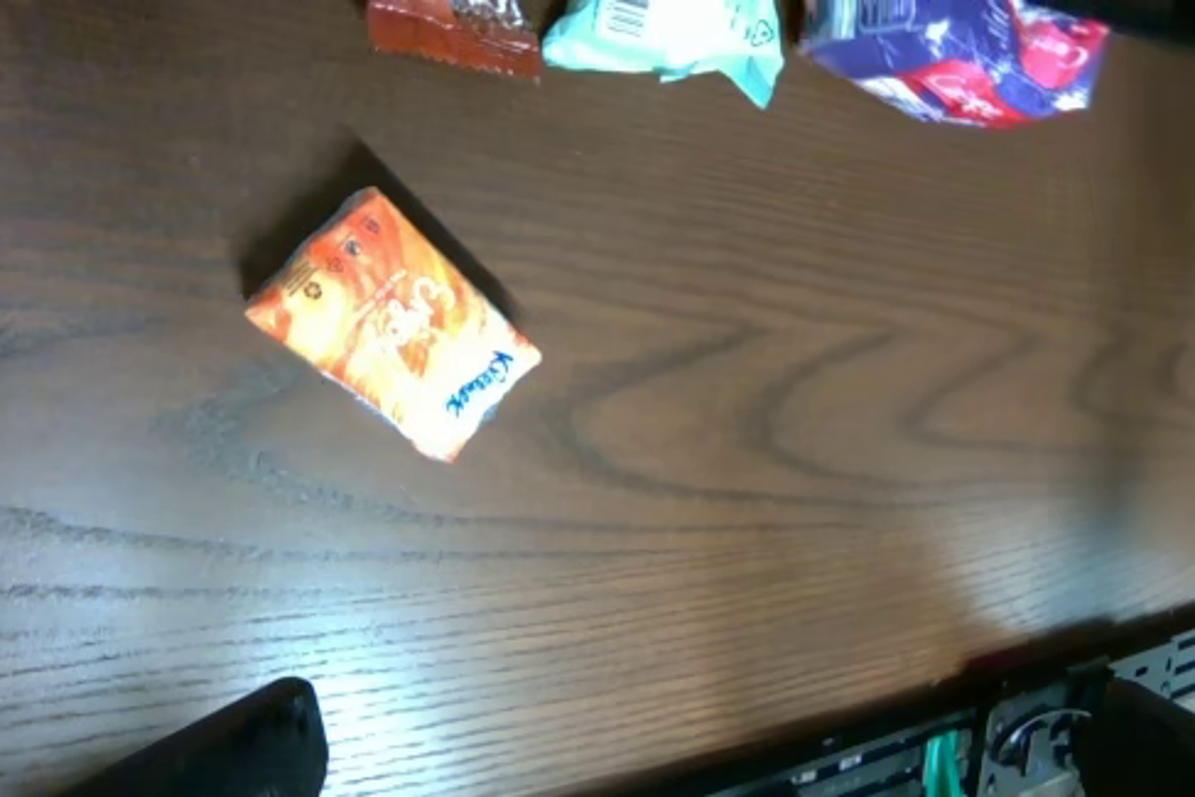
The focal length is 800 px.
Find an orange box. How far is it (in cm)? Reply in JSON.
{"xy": [369, 305], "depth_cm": 23.3}
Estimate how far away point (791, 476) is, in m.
0.37
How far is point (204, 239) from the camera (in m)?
0.24
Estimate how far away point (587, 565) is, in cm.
32.5
